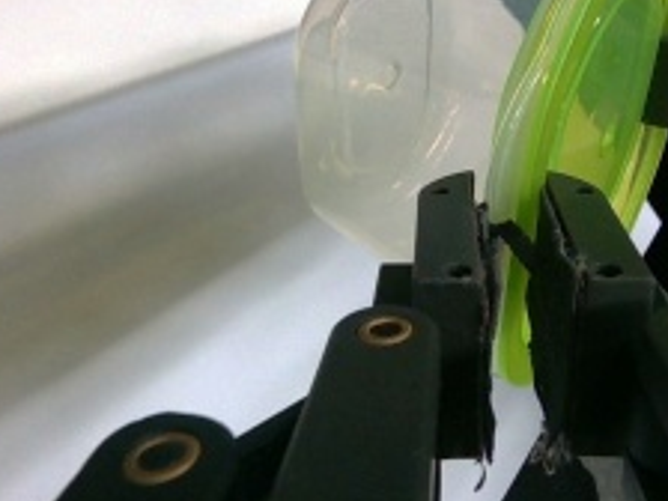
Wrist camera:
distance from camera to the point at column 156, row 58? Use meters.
0.29m from the camera.
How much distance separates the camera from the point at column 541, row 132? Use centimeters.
Approximately 10cm.
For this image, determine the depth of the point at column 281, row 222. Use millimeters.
That's 308mm.
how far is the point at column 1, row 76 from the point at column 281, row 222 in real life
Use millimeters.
Roughly 122mm.
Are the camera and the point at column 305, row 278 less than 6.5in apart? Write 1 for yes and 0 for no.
0
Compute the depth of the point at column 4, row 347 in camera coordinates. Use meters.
The point at column 4, row 347 sits about 0.23m away.
